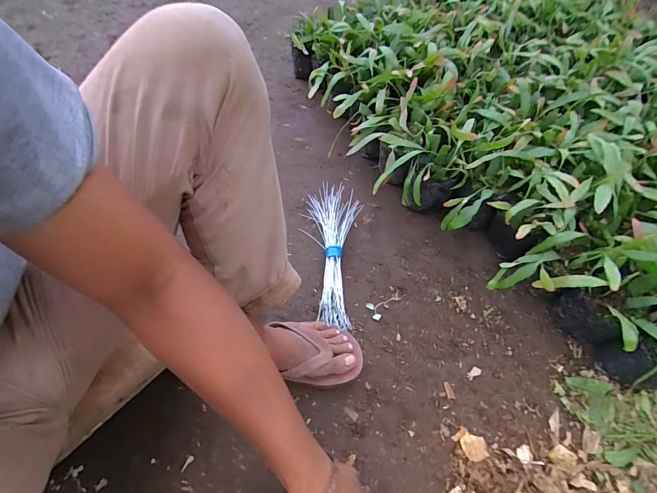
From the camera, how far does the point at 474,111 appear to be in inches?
27.65

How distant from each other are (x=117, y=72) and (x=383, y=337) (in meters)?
0.51

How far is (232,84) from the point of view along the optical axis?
0.28 metres

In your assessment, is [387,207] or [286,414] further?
[387,207]

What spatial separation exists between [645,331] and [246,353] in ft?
1.88

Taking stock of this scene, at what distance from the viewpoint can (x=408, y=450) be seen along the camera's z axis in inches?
19.47

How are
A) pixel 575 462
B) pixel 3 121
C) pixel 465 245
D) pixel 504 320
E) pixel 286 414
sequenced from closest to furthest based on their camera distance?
1. pixel 3 121
2. pixel 286 414
3. pixel 575 462
4. pixel 504 320
5. pixel 465 245

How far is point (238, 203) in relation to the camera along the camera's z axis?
0.33 meters

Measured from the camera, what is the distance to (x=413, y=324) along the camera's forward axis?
0.60m

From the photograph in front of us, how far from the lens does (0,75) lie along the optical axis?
151mm

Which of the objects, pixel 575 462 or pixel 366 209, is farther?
pixel 366 209

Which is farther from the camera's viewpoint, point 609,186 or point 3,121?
point 609,186

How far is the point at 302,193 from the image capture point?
740 millimetres

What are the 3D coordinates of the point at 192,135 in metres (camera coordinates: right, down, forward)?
(-0.112, -0.091, 0.272)

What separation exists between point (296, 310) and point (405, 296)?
210 mm

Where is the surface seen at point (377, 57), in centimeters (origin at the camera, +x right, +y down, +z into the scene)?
(11.5, -44.3, 77.2)

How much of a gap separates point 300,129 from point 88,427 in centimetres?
71.6

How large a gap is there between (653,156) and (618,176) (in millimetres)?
141

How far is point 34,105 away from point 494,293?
2.232 feet

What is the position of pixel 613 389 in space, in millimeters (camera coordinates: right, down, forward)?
(471, 236, 543)

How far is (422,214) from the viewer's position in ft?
2.38

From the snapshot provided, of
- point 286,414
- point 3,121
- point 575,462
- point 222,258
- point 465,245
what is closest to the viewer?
point 3,121

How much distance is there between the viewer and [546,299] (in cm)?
60.7
